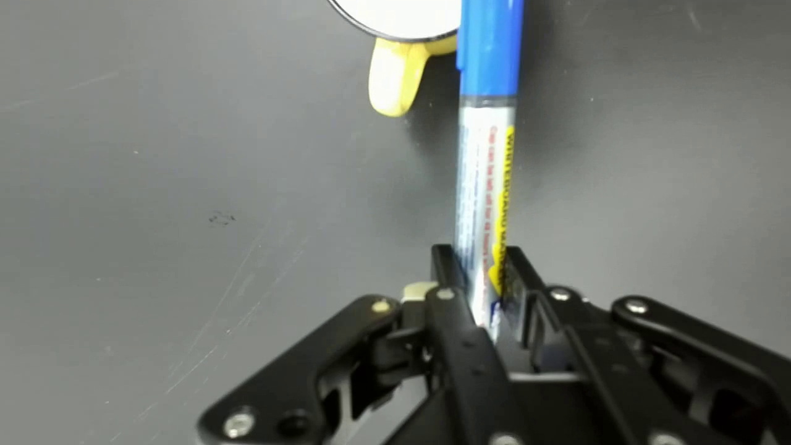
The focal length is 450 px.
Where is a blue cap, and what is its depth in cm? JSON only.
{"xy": [490, 28], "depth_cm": 13.5}
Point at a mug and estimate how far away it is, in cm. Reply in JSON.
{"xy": [413, 25], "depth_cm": 19.3}
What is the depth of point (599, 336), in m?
0.101
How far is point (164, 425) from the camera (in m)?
0.377
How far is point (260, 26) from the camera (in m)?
0.286
